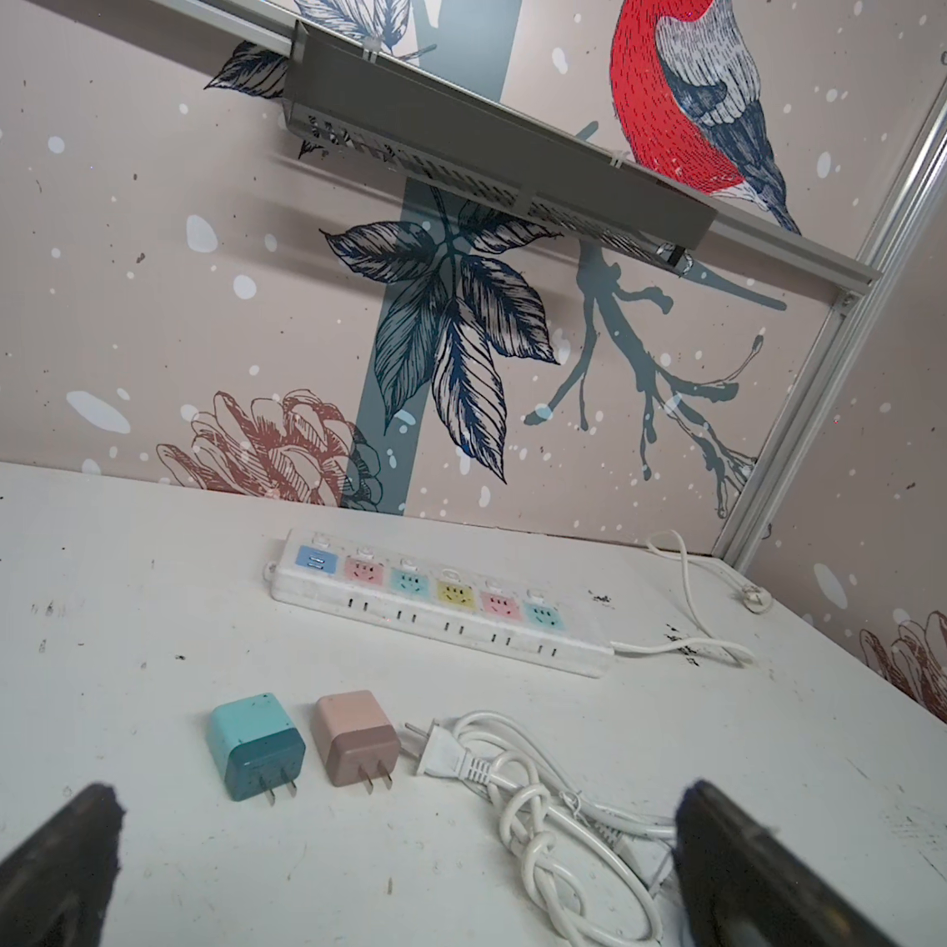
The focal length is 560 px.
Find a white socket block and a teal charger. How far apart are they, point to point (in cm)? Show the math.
White socket block: pixel (373, 585), depth ≈ 47.6 cm
Teal charger: pixel (256, 744), depth ≈ 30.5 cm
Offset in the image plane ≈ 7.8 cm
Depth offset = 47.6 − 30.5 = 17.1 cm
Straight-line distance = √(offset in the image plane² + depth offset²) = √(7.8² + 17.1²) = 18.8 cm
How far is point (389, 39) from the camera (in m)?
0.551
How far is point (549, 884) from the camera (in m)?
0.296
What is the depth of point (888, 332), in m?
0.752
